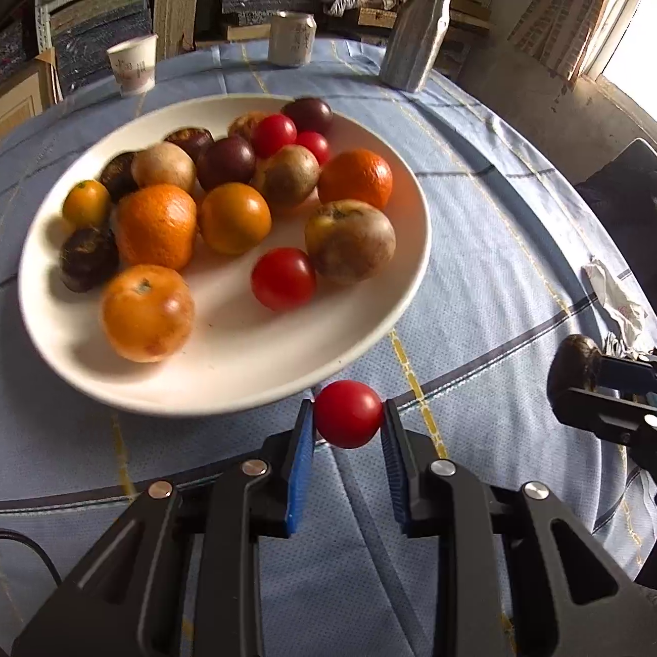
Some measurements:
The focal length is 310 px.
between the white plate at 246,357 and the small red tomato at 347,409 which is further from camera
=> The white plate
